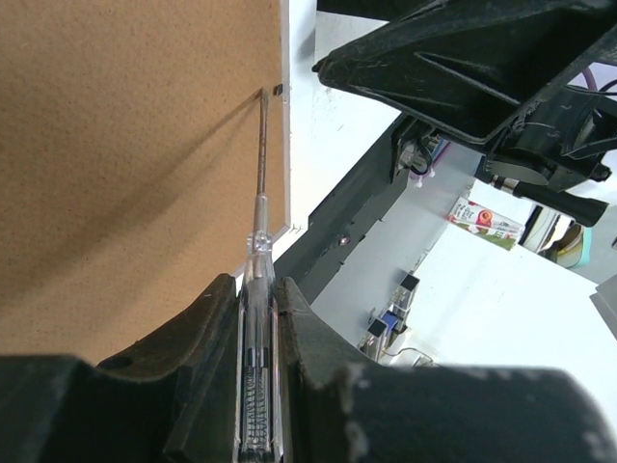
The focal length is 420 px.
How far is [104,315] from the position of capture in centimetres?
15.9

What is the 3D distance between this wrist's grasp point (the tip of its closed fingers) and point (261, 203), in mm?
29

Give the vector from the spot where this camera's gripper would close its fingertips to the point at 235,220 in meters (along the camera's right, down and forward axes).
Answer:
(-0.017, -0.024, 0.055)

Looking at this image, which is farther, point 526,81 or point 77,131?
point 526,81

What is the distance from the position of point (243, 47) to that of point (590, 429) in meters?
0.150

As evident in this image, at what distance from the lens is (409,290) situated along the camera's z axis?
2.776ft

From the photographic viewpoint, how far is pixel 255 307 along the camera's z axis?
0.123m

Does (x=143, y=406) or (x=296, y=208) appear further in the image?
(x=296, y=208)

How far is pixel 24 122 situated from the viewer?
10.0cm

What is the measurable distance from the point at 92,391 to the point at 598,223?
958 millimetres

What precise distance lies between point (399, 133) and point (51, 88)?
32.4cm

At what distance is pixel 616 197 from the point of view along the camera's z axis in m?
0.370

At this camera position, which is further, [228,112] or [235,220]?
[235,220]

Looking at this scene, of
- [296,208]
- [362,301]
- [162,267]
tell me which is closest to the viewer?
[162,267]

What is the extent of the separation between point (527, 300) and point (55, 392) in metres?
2.755

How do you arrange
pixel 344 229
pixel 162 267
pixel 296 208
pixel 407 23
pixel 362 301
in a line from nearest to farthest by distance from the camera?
pixel 407 23 < pixel 162 267 < pixel 296 208 < pixel 344 229 < pixel 362 301

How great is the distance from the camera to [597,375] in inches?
89.84

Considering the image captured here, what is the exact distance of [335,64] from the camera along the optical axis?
0.160 m

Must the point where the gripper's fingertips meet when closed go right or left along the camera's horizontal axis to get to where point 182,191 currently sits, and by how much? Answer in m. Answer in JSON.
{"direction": "left", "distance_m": 0.031}

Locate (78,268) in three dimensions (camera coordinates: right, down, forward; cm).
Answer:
(-7.9, 1.3, 13.7)

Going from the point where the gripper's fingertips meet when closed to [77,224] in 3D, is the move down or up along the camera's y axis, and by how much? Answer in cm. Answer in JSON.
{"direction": "up", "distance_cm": 2.1}

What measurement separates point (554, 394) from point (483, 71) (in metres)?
0.162

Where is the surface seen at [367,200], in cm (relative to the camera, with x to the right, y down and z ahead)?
(5.6, -3.0, 41.3)

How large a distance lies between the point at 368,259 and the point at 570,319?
2337 mm

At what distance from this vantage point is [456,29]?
151 millimetres

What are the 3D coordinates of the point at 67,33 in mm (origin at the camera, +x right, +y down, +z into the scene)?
(-60, -49, 99)

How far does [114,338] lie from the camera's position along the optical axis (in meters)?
0.170
